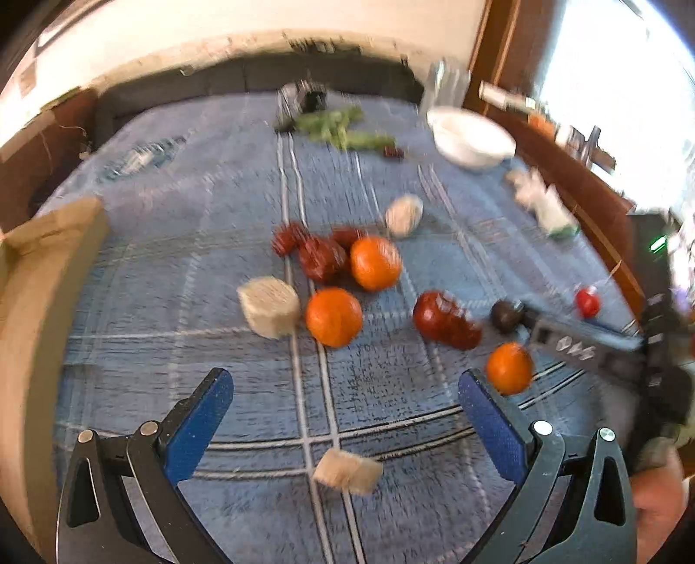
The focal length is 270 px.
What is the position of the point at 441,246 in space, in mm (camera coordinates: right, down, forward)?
(84, -40, 223)

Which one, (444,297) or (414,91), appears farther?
(414,91)

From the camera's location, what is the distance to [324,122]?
0.350m

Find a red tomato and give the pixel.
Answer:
[587,302]

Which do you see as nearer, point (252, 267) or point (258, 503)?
point (258, 503)

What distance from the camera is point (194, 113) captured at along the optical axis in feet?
1.301

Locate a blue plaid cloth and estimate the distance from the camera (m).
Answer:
(243, 182), 0.224 m

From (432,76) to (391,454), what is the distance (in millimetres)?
581

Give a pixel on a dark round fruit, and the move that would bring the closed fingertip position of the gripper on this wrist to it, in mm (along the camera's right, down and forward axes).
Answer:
(506, 316), offset (115, -18, 37)

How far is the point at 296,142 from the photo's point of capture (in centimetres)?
31.4

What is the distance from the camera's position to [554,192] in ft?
1.058

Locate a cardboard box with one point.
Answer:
(39, 278)

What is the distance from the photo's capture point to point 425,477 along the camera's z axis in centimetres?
11.0

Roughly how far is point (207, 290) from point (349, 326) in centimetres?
10.0

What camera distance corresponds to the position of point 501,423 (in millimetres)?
68

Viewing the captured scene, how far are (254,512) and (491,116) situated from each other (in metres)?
1.280

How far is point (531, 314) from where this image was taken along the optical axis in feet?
0.522

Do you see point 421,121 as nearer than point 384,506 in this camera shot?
No

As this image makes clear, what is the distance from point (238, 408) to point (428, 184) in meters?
0.289

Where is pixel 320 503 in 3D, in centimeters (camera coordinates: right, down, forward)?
(-1.2, 10.1, 9.9)

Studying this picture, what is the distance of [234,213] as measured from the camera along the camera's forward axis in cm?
21.1
